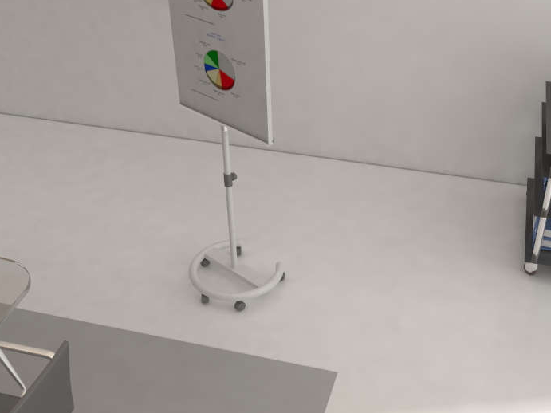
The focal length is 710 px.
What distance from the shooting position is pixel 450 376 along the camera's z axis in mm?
3494

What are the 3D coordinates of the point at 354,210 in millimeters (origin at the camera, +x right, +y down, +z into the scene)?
(534, 30, 4755)

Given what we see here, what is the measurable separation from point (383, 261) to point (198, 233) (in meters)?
1.20

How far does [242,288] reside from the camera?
4121 mm

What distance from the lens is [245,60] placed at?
10.7 feet

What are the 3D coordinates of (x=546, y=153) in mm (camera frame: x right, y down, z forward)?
(1426, -279, 3626)

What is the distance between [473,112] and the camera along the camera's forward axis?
4798mm

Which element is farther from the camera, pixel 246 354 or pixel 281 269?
pixel 281 269

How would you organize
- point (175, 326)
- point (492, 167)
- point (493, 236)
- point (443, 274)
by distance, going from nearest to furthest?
point (175, 326)
point (443, 274)
point (493, 236)
point (492, 167)

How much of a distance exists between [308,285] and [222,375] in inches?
32.3

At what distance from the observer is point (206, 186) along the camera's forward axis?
506 cm

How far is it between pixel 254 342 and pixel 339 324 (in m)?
0.47

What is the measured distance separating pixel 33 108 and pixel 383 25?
304 centimetres

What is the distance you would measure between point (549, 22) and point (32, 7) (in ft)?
12.3

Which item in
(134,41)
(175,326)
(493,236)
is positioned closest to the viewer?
(175,326)

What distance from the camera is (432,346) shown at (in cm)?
367

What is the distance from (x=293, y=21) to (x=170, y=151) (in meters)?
1.41

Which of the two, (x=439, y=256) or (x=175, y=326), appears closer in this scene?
(x=175, y=326)

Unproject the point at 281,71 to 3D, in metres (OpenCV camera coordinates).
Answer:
(0.04, -0.97, 5.10)

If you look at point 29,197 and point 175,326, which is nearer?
point 175,326

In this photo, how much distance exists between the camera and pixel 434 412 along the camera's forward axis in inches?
130

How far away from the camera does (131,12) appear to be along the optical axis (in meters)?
5.22

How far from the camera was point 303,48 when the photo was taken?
4.94 meters
